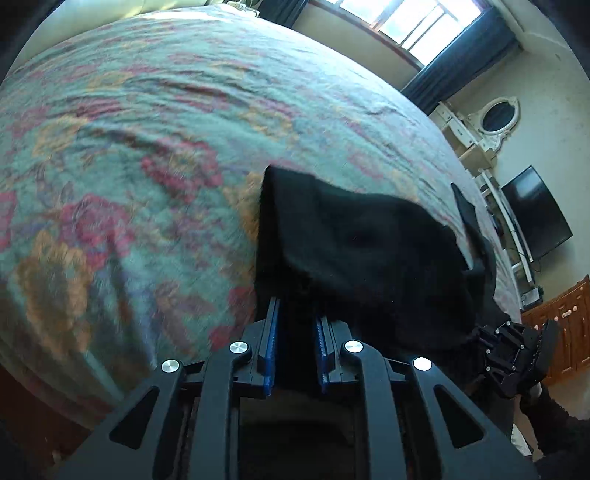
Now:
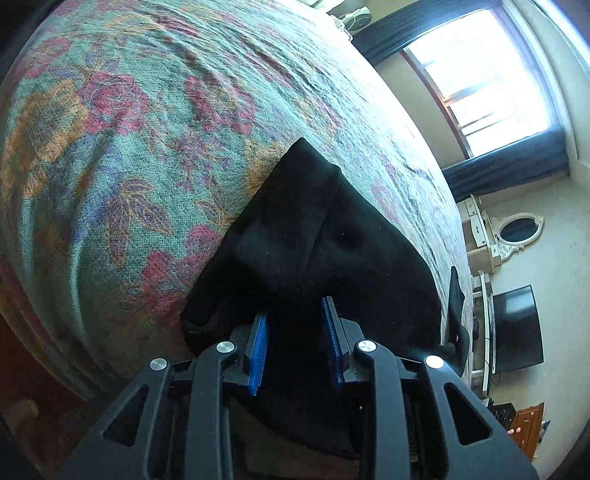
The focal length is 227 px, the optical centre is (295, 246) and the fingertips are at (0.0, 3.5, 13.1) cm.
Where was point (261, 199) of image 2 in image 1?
[270, 241]
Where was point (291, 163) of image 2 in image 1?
[276, 197]
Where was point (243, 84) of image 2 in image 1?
[190, 133]
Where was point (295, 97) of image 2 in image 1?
[240, 113]
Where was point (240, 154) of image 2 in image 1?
[227, 207]
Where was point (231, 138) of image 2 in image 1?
[211, 196]
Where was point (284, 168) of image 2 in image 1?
[272, 204]
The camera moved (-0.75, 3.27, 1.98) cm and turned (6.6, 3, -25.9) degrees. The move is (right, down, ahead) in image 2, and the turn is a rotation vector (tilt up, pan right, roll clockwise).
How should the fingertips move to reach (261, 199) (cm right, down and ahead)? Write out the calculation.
Same point in image 1: (270, 241)
Lens distortion: small
With the camera's turn undone = (270, 241) rotated by (-6.6, -3, 25.9) degrees = (257, 253)
Shift in y = 253 - 199 = 54 px
Pixels from centre = 253 - 246 = 7 px
Depth = (focal length * move down - pixels from centre * move ahead) / shift = (227 * 3.27 - 7 * 1.98) / 54 = (742.29 - 13.86) / 54 = 728.43 / 54 = 13.5 cm
Right of the camera = (x - centre x) * depth / focal length = (261 - 295) * 13.5 / 227 = -2.0 cm
Down from the camera = (y - centre y) * depth / focal length = (199 - 246) * 13.5 / 227 = -2.8 cm
Offset = (right, down, depth) - fingertips = (-2.0, -2.8, 13.5) - (0.0, 3.5, 13.1) = (-2.0, -6.3, 0.4) cm
Between the fingers? no
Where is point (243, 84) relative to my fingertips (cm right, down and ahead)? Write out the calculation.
Same point in image 1: (190, 133)
Lens distortion: too large to triangulate
Depth ≈ 17.6 cm
Right of the camera ≈ -5.1 cm
Down from the camera ≈ -15.9 cm
Offset = (right, down, depth) - fingertips = (-5.1, -15.9, 17.6) - (0.0, 3.5, 13.1) = (-5.1, -19.4, 4.5) cm
Between the fingers? no
